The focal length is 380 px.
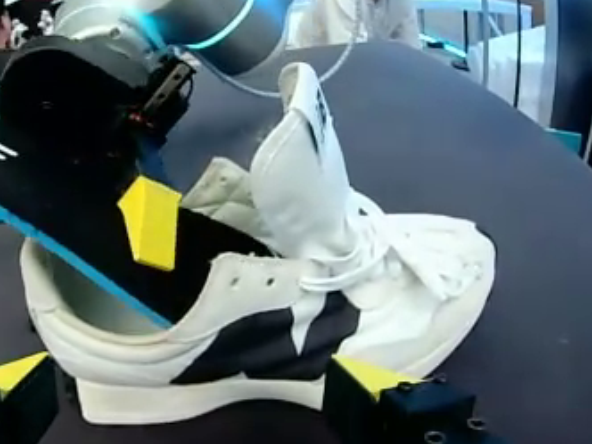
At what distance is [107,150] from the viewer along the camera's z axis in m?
0.20

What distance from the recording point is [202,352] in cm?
15.9

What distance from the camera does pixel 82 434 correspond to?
18.1cm

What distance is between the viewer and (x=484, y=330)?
0.24m

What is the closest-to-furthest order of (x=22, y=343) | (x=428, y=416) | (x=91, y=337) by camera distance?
1. (x=428, y=416)
2. (x=91, y=337)
3. (x=22, y=343)

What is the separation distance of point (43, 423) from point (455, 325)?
0.19 meters

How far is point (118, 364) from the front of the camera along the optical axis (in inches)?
6.03

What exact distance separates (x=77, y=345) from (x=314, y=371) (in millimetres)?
116

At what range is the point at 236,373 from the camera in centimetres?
17.3

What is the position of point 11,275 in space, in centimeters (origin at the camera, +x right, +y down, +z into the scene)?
(-28.4, 5.8, 30.1)

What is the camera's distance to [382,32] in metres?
1.20

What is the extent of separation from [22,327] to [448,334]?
319 mm

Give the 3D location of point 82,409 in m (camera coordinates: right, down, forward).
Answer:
(-0.121, 0.117, 0.181)

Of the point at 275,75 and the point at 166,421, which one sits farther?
the point at 275,75

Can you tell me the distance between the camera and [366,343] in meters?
0.18

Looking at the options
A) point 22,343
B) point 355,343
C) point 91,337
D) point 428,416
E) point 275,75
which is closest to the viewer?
point 428,416

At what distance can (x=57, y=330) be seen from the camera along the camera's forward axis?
14.7 cm

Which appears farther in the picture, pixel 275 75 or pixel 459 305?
pixel 275 75

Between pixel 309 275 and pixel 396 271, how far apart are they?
0.156ft

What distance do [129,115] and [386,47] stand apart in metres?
0.86

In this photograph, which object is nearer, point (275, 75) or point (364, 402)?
point (364, 402)

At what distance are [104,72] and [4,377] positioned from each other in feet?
0.59

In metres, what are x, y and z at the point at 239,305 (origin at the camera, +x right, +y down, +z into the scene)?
(-0.023, 0.036, 0.157)
